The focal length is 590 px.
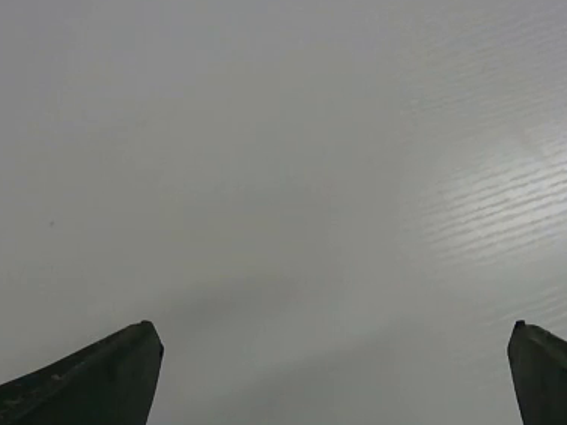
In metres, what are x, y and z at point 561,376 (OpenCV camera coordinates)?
(0.054, 0.032, 0.106)

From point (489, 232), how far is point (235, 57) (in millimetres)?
149

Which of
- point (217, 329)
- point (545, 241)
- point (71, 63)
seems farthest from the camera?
point (71, 63)

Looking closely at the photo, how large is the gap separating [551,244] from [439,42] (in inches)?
4.34

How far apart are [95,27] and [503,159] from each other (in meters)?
0.21

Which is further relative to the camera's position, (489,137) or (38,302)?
(38,302)

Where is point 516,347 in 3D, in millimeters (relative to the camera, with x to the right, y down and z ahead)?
(58, 34, 140)

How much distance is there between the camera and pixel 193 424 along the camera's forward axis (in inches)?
11.20

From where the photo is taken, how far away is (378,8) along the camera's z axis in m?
0.29

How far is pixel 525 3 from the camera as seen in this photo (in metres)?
0.28

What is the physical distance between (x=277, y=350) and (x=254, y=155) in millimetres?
95

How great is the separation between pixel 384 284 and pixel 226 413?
0.324 ft

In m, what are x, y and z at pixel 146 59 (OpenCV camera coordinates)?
(-0.066, -0.074, 0.307)

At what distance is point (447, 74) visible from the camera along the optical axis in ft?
0.92

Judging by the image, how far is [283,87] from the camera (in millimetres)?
294

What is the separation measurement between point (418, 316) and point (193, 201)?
0.401ft

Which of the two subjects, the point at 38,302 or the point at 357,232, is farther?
the point at 38,302

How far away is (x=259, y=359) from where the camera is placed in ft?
0.93

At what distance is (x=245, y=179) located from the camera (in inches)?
11.52

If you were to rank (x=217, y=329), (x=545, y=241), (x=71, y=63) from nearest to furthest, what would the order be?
(x=545, y=241), (x=217, y=329), (x=71, y=63)

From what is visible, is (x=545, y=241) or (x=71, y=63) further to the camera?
(x=71, y=63)

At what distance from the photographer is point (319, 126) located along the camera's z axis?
289mm

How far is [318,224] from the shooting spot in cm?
28.5
